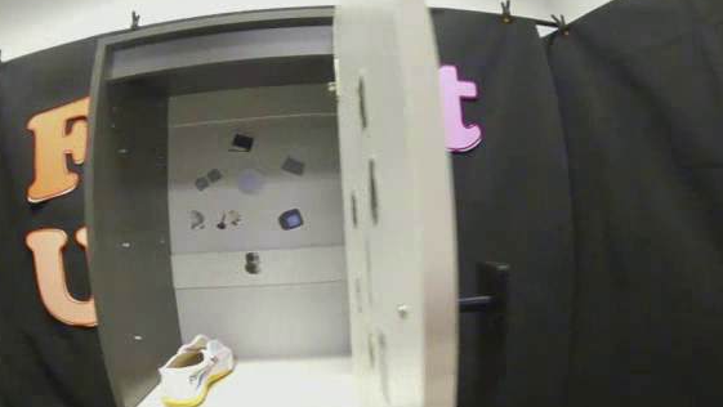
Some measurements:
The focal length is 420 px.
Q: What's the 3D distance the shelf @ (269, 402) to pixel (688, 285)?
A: Roughly 0.985 m.
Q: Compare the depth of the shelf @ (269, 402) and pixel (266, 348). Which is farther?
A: It would be pixel (266, 348).
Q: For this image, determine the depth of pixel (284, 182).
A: Its depth is about 0.836 m.
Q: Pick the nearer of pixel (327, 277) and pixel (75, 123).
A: Looks like pixel (327, 277).
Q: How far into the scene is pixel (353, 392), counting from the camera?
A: That's 0.583 m.
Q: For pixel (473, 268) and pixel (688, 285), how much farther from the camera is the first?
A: 0.309 m farther.
